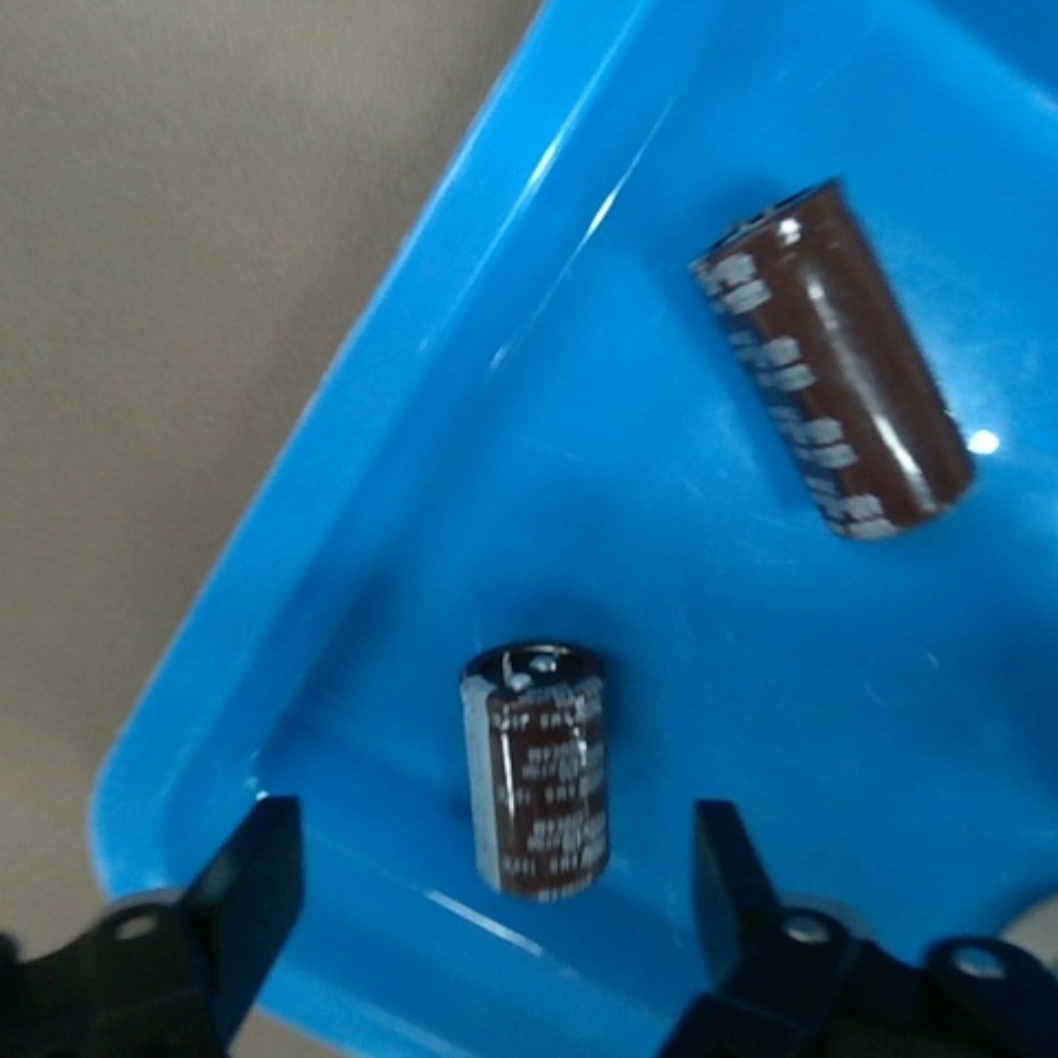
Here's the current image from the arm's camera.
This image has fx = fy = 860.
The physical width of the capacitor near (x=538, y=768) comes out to 2.7 centimetres.
